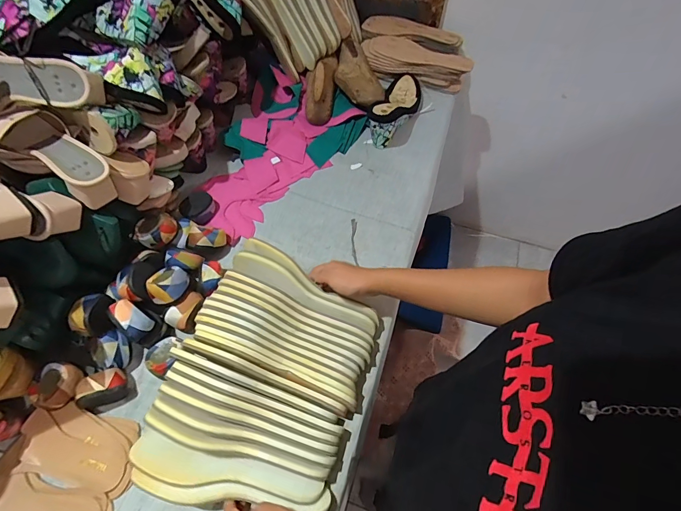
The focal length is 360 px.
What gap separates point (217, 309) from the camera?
513 mm

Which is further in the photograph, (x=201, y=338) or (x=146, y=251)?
(x=146, y=251)

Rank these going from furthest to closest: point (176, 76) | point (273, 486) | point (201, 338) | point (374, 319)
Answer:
point (176, 76) → point (374, 319) → point (201, 338) → point (273, 486)

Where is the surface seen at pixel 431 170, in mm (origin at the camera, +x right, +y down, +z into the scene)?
(190, -177, 754)

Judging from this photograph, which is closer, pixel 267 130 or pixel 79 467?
pixel 79 467

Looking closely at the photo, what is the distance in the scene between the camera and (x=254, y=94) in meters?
0.839

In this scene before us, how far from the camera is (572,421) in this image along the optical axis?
18.6cm

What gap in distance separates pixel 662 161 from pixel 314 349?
3.359 ft

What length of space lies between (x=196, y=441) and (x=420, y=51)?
2.832ft

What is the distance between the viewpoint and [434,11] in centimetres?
85.5

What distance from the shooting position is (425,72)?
828 millimetres

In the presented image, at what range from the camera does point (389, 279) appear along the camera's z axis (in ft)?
1.592

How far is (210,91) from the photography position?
2.255ft

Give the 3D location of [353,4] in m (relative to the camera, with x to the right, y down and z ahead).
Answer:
(0.030, -0.593, 0.858)

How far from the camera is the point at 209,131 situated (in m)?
0.723

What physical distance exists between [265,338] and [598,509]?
41.2 cm

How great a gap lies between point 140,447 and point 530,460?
0.444 meters

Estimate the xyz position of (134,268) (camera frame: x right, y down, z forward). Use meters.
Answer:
(-0.321, 0.020, 0.568)

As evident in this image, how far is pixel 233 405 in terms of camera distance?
465mm

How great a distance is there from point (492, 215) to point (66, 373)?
1.307 m

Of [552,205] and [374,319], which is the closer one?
[374,319]

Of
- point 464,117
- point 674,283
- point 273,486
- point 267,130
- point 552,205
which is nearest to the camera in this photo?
point 674,283

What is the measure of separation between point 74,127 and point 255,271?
0.352 meters
